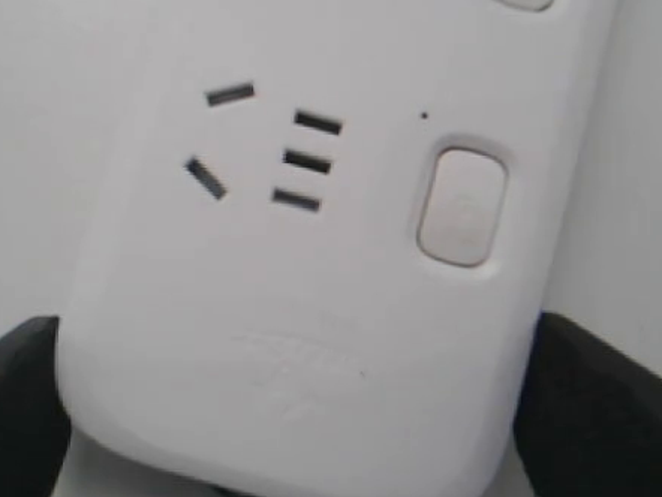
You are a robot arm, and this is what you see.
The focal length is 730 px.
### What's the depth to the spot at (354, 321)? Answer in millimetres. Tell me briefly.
Roughly 111mm from the viewpoint.

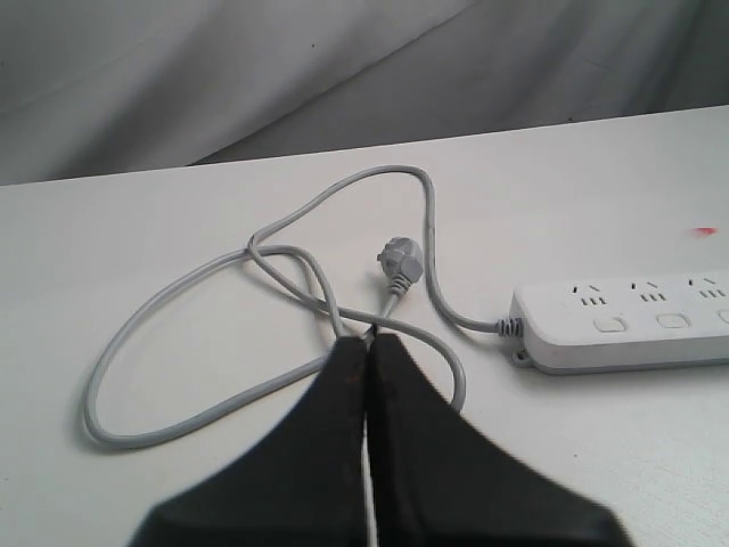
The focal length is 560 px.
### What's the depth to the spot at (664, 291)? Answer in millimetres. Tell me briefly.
Roughly 390mm from the viewpoint.

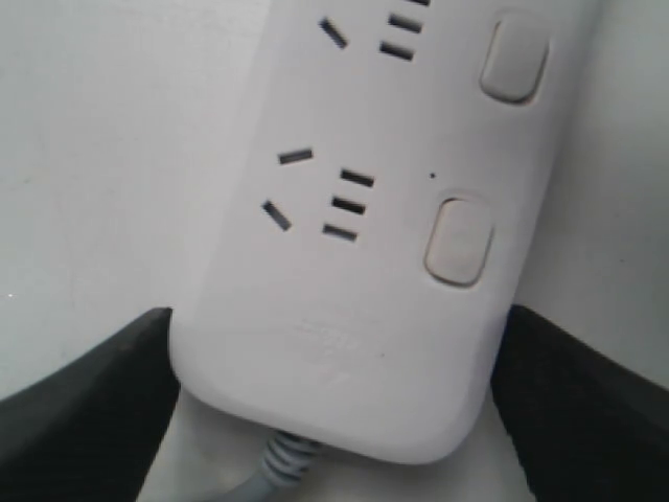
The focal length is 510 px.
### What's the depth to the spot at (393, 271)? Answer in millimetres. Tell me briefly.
Roughly 107mm from the viewpoint.

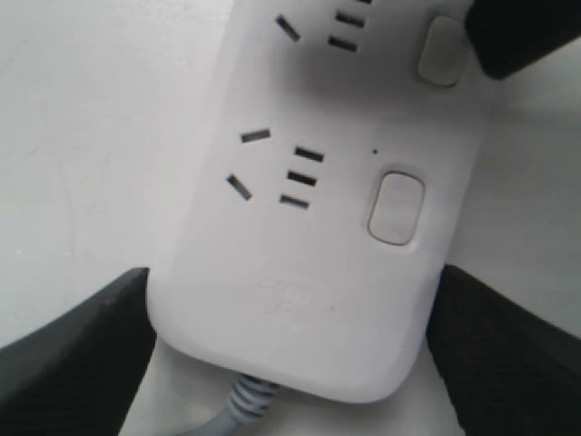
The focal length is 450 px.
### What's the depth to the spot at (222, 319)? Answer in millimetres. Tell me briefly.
Roughly 107mm from the viewpoint.

